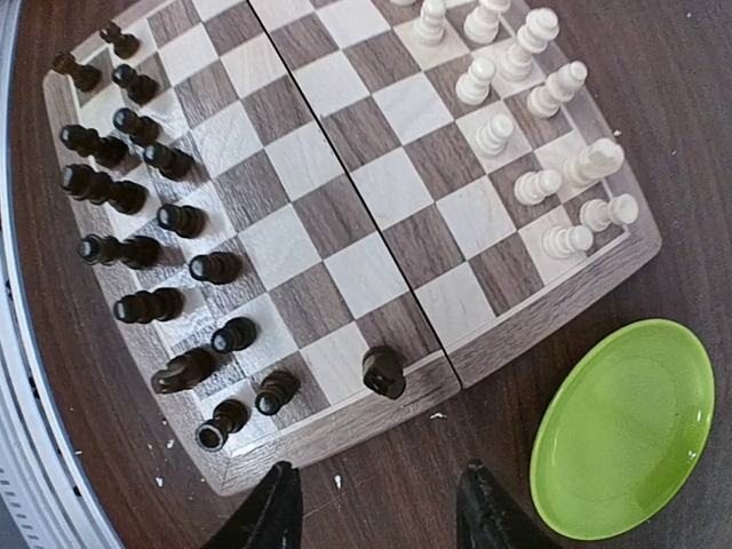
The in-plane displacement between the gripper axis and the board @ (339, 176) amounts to 1.7 centimeters left and 5.7 centimeters up.
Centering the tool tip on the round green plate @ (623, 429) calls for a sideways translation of 15.9 centimeters right.
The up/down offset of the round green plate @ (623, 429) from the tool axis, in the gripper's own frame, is 8.5 centimeters down.
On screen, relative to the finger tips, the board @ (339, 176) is higher.
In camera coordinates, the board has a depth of 17.4 centimeters.
